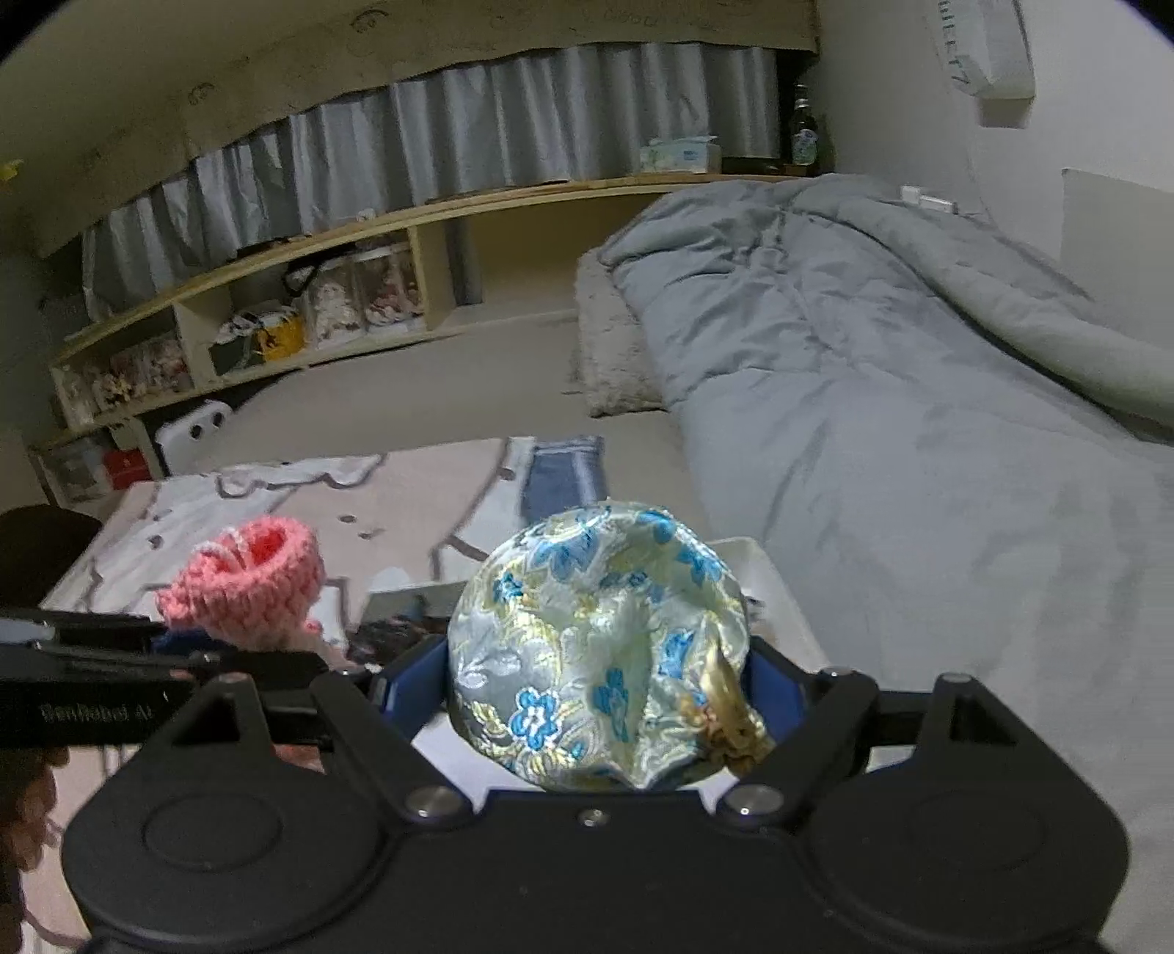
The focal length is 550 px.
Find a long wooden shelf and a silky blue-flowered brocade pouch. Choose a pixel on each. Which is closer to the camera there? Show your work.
Long wooden shelf: pixel (436, 277), depth ~ 114.9 cm
Silky blue-flowered brocade pouch: pixel (593, 646), depth ~ 12.2 cm
Comparison: 12.2 < 114.9
Closer to the camera: silky blue-flowered brocade pouch
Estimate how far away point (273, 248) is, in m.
1.008
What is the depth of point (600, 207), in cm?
120.6
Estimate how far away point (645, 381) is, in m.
0.782
